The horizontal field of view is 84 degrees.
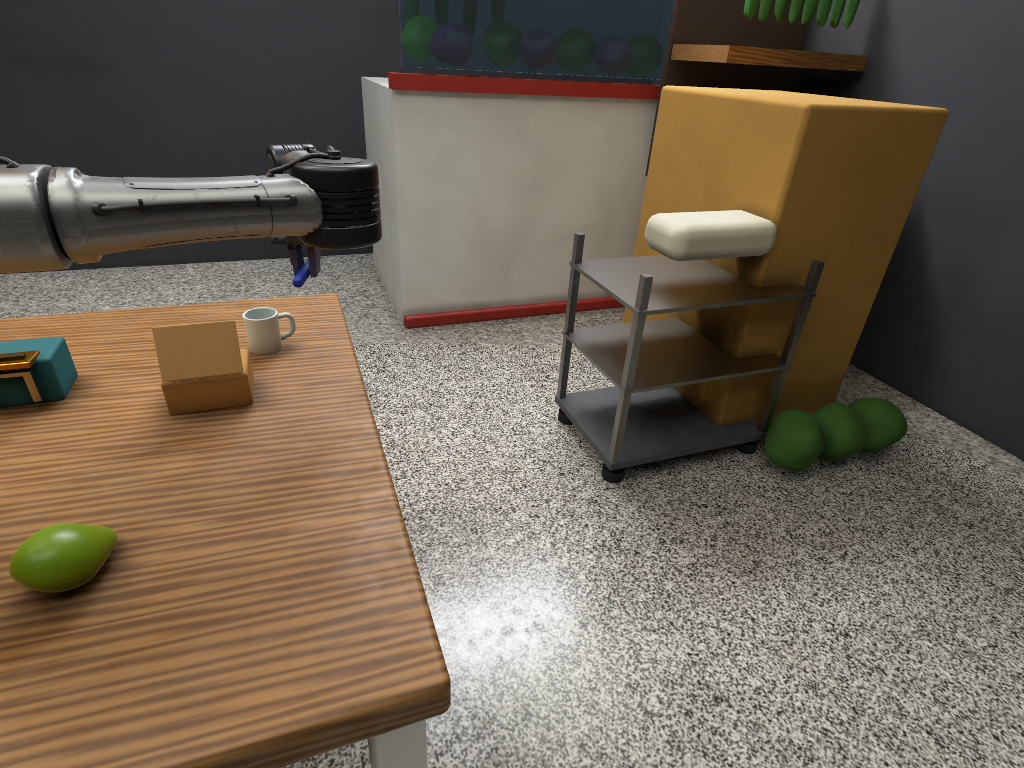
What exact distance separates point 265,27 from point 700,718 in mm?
4277

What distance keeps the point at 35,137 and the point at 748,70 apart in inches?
167.12

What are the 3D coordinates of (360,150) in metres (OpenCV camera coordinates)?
(-1.096, -1.689, 4.133)

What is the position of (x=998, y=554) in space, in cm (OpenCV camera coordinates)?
(172.0, 60.3, 202.0)

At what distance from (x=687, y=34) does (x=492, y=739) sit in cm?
329.9

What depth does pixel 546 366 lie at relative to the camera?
3.050 metres

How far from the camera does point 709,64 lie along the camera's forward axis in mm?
3132

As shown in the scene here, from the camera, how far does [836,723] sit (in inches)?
57.67

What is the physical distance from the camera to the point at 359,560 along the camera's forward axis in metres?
0.768

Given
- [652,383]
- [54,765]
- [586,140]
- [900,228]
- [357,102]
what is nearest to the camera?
[54,765]

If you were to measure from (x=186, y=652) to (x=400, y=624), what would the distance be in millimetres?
236

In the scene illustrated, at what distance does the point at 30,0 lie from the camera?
3.175 m

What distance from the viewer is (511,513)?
2.065 meters

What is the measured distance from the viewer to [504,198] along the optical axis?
10.604 ft

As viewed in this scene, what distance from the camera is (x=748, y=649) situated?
64.43 inches

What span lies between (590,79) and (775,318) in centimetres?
309.6

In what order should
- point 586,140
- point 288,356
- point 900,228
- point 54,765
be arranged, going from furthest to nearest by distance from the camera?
point 586,140
point 900,228
point 288,356
point 54,765

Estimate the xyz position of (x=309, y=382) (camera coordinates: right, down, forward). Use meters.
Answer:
(-0.411, -0.003, 1.159)

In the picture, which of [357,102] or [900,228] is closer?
[900,228]

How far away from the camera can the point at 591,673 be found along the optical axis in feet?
5.075

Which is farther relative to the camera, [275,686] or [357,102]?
[357,102]

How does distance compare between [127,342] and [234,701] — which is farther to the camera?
[127,342]

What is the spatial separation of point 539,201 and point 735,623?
244.7 centimetres
